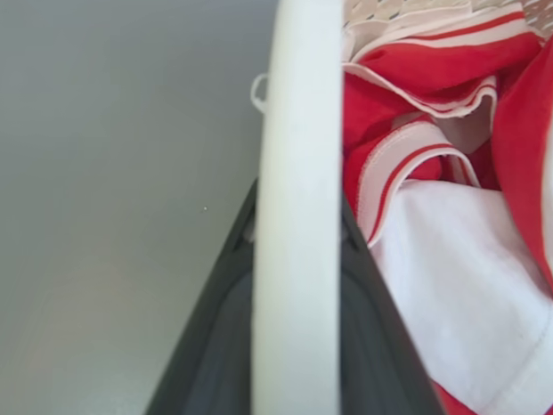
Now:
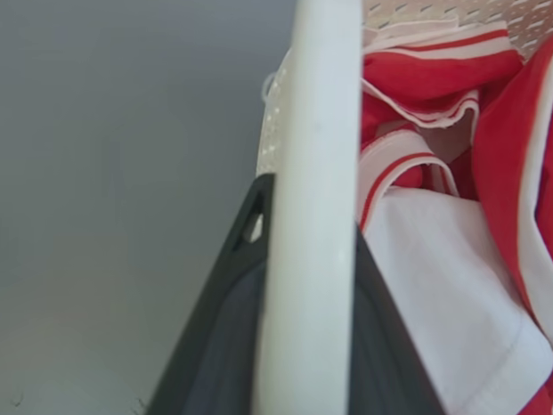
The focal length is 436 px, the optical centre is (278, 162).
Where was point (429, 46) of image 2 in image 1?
[442, 34]
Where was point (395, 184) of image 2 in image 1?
[411, 178]
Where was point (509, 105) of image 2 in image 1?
[528, 90]
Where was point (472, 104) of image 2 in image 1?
[489, 91]
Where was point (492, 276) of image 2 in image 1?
[517, 267]
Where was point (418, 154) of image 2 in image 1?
[434, 146]
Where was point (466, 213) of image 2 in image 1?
[487, 203]
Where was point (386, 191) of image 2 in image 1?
[402, 184]
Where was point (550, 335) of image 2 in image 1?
out of view
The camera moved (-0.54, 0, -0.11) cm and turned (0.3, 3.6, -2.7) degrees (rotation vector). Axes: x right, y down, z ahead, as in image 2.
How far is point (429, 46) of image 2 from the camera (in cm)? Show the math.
Same point in image 1: (442, 34)
Lens distortion: small
Corrected for the turn = (442, 34) rotated by (-0.3, -3.6, 2.7) degrees = (417, 46)
Parallax in x = 417 - 429 = -12 px
Pixels from centre = 417 - 278 = 139 px
Depth = (focal length × move right - pixels from centre × move ahead) / parallax = (436 × (-0.54) - 139 × (-0.11)) / (-12) = (-235.44 - (-15.29)) / (-12) = -220.15 / (-12) = 18.3 cm
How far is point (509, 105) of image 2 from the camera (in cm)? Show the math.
Same point in image 1: (528, 90)
Lens distortion: small
Corrected for the turn = (528, 90) rotated by (-0.3, -3.6, 2.7) degrees = (496, 106)
Parallax in x = 496 - 509 = -13 px
Pixels from centre = 496 - 278 = 218 px
Depth = (focal length × move right - pixels from centre × move ahead) / parallax = (436 × (-0.54) - 218 × (-0.11)) / (-13) = (-235.44 - (-23.98)) / (-13) = -211.46 / (-13) = 16.3 cm
